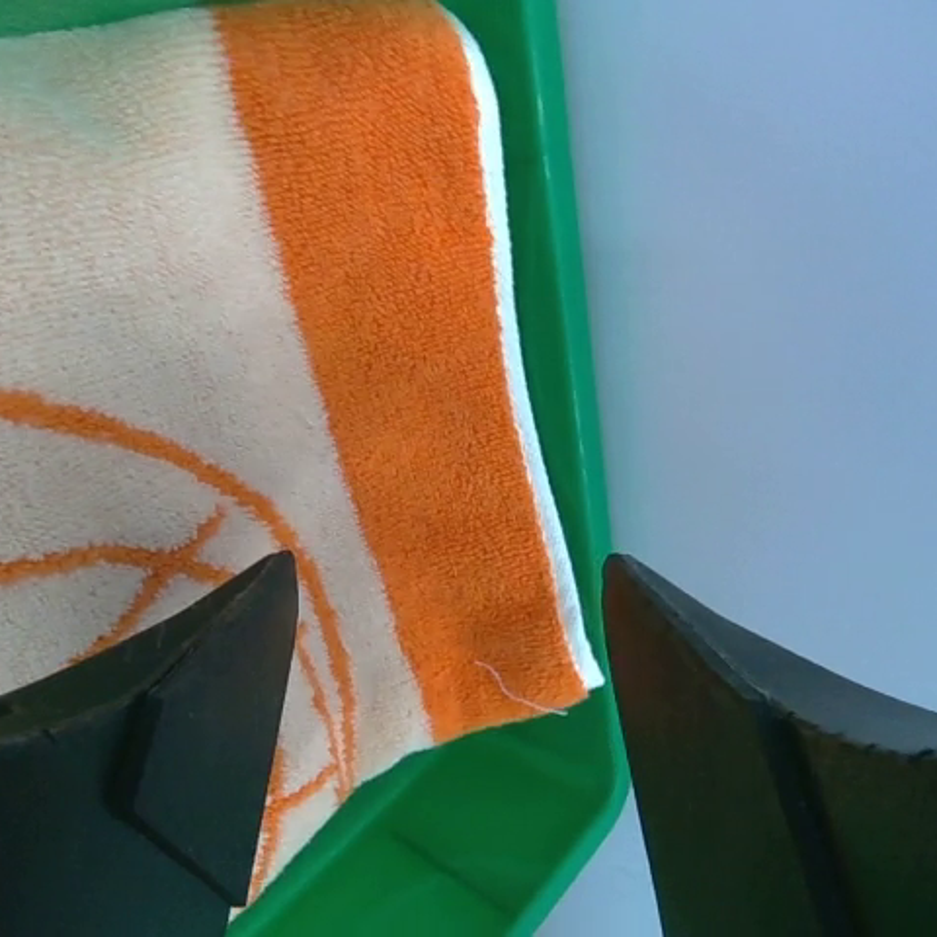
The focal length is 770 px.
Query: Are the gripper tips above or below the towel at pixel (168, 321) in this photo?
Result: below
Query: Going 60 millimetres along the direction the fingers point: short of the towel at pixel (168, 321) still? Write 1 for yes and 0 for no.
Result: 0
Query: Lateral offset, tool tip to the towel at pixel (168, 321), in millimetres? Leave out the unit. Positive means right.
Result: -51
